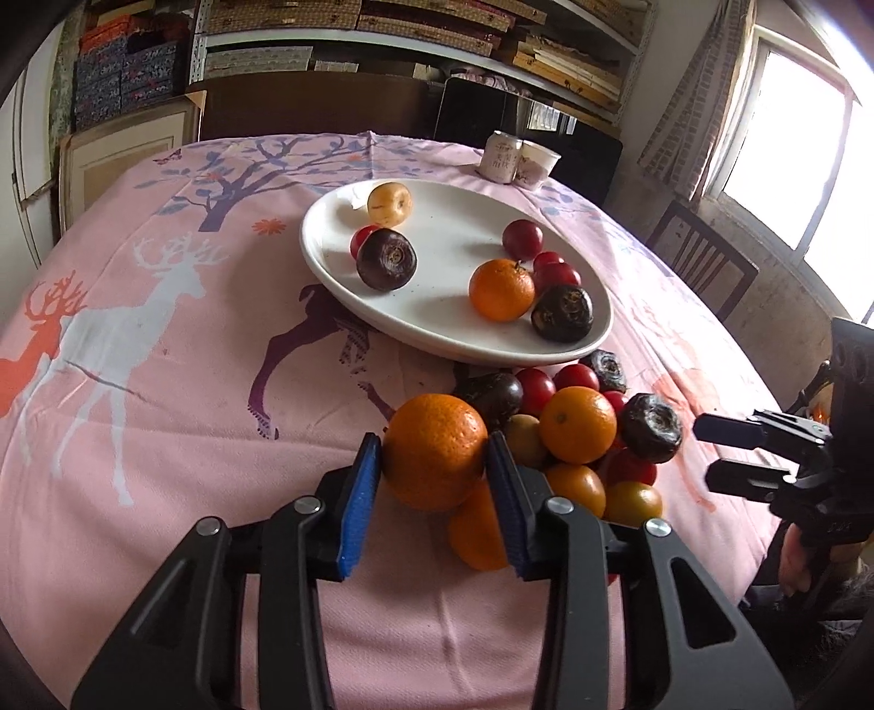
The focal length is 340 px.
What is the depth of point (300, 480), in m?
0.136
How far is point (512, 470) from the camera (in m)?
0.095
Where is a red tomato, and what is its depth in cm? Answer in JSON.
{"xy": [538, 388], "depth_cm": 17.7}
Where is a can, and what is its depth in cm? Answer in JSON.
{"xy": [498, 164], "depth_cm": 50.7}
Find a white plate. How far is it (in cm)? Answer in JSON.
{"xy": [453, 228], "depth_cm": 32.4}
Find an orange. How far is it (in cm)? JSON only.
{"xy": [435, 437], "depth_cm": 11.2}
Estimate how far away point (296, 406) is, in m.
0.162
